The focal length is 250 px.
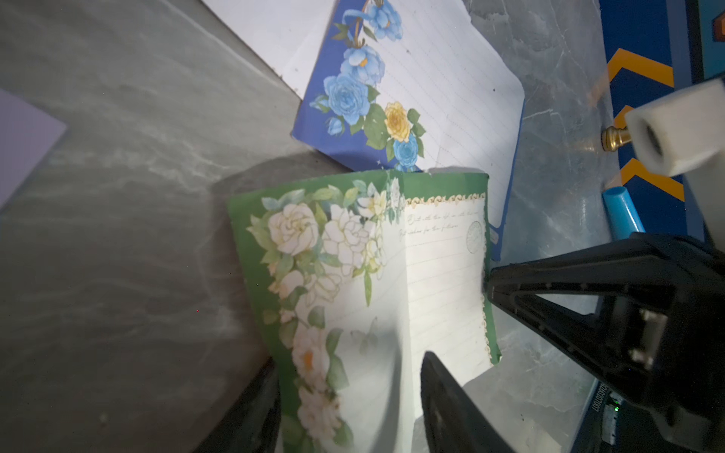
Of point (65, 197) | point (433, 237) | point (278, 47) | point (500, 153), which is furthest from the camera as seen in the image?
point (500, 153)

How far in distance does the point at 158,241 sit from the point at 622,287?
0.200 metres

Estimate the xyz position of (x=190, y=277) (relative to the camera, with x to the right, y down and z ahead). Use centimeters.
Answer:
(-5.3, 1.7, 8.1)

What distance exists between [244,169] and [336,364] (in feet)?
0.225

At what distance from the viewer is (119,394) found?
0.233 feet

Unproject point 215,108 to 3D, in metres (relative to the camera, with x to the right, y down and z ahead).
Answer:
(-0.047, -0.036, 0.086)

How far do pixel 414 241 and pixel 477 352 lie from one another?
9.4cm

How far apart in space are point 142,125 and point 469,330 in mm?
188

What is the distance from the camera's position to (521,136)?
20.8 cm

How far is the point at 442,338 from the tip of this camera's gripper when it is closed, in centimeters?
7.6

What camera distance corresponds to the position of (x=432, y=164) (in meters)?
0.146

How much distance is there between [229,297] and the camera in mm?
87

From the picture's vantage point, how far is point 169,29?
80 mm

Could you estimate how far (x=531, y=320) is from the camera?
0.157 meters

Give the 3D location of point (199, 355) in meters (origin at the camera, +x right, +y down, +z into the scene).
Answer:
(-0.050, 0.040, 0.082)

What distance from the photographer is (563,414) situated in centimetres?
24.6

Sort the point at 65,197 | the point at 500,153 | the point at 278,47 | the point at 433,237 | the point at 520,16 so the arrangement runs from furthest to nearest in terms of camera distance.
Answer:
1. the point at 520,16
2. the point at 500,153
3. the point at 433,237
4. the point at 278,47
5. the point at 65,197

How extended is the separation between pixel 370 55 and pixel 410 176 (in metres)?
0.058

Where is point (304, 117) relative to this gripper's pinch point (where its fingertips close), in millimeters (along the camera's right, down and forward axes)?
(-21, -90, 8)

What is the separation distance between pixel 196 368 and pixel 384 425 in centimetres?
6.5

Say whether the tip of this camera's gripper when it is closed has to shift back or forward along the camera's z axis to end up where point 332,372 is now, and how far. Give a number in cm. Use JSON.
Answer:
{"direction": "back", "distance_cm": 1.9}

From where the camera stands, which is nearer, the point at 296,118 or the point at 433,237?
the point at 296,118

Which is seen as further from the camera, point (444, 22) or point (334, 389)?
point (444, 22)

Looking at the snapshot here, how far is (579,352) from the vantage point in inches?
5.50

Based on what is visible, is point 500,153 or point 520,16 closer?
point 500,153

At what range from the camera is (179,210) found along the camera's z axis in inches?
3.16

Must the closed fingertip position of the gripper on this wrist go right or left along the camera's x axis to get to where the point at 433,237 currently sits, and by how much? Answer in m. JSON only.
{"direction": "right", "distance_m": 0.044}
